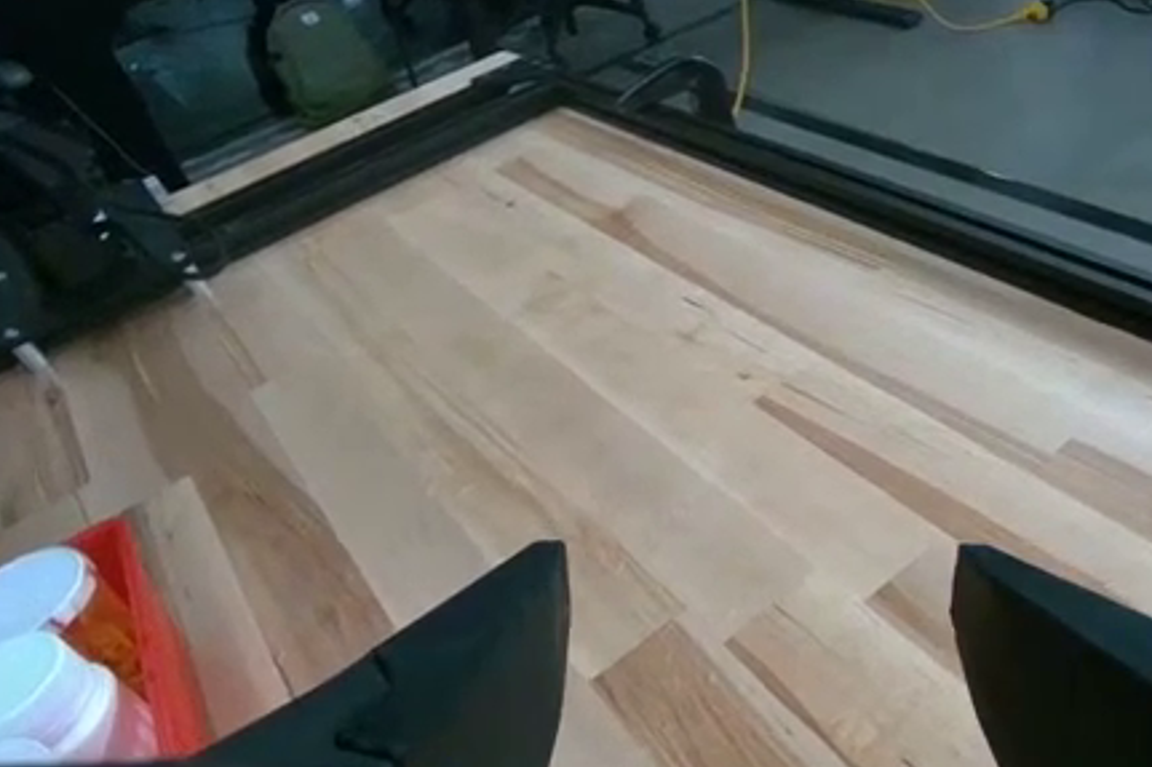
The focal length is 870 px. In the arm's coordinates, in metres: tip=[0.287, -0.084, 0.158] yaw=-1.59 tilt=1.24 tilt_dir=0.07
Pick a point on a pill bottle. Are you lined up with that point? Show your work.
Pill bottle: pixel (44, 589)
Going straight down, the gripper lands: below the image
Offset right in the image ≈ -0.256 m
Offset up in the image ≈ 0.112 m
Image right, in the arm's axes = (cos(yaw), sin(yaw)) = (cos(-1.59), sin(-1.59)) = (-0.019, -1.000)
Image up, in the arm's axes = (-sin(yaw), cos(yaw)) = (1.000, -0.019)
Move = offset right × image right + offset up × image up = -0.256 × (-0.019, -1.000) + 0.112 × (1.000, -0.019) = (0.117, 0.254) m
Goal = tip + move = (0.287, -0.084) + (0.117, 0.254) = (0.404, 0.170) m
Length of the move = √(0.117² + 0.254²) = 0.280 m
Lined up (within 0.02 m)? 0.280 ≥ 0.02, so no
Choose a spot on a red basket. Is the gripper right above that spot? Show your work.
Red basket: pixel (102, 543)
Going straight down, the gripper lands: below the image
Offset right in the image ≈ -0.263 m
Offset up in the image ≈ 0.145 m
Image right, in the arm's axes = (cos(yaw), sin(yaw)) = (cos(-1.59), sin(-1.59)) = (-0.019, -1.000)
Image up, in the arm's axes = (-sin(yaw), cos(yaw)) = (1.000, -0.019)
Move = offset right × image right + offset up × image up = -0.263 × (-0.019, -1.000) + 0.145 × (1.000, -0.019) = (0.150, 0.260) m
Goal = tip + move = (0.287, -0.084) + (0.150, 0.260) = (0.437, 0.176) m
Length of the move = √(0.150² + 0.260²) = 0.300 m
Lined up (within 0.02 m)? 0.300 ≥ 0.02, so no
